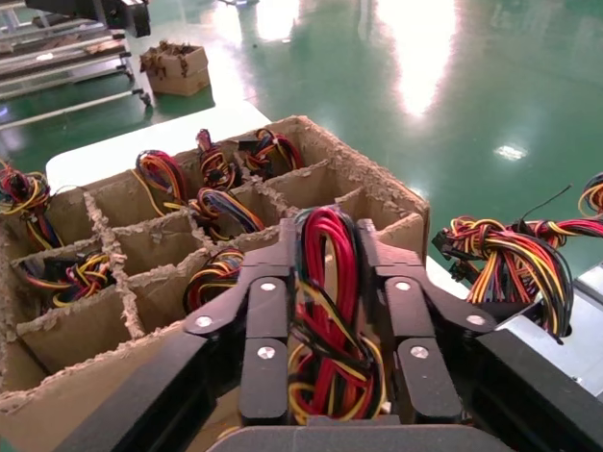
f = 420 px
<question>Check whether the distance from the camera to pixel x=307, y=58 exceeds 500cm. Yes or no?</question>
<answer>no</answer>
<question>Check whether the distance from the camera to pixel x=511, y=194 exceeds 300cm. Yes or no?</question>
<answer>no</answer>
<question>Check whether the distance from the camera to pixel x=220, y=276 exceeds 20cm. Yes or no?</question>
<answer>yes</answer>
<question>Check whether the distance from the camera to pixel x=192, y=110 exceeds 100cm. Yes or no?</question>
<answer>yes</answer>
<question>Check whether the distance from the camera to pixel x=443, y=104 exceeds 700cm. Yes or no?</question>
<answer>no</answer>
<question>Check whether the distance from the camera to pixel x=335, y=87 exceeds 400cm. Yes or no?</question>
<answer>no</answer>
